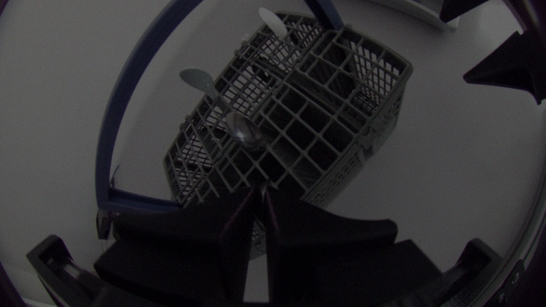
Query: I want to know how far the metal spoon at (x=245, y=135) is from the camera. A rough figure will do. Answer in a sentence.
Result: That's 0.12 m.
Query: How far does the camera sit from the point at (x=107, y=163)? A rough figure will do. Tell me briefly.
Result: Estimated at 0.10 m.
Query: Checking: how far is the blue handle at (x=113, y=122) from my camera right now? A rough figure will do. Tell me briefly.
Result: Approximately 0.09 m.
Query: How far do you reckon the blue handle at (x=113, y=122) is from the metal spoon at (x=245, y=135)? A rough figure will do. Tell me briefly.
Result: Best guess: 0.08 m.
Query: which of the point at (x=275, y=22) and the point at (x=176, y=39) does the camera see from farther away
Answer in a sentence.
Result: I'd go with the point at (x=176, y=39).
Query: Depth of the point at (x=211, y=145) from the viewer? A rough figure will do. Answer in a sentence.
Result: I'd estimate 0.17 m.
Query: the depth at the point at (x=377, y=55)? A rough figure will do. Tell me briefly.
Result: 0.11 m.
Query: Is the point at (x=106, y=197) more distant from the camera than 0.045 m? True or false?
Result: true
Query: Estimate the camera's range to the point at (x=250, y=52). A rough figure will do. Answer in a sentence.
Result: The camera is 0.18 m from the point at (x=250, y=52).
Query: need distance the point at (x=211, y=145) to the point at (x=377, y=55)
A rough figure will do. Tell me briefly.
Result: Straight line: 0.16 m.
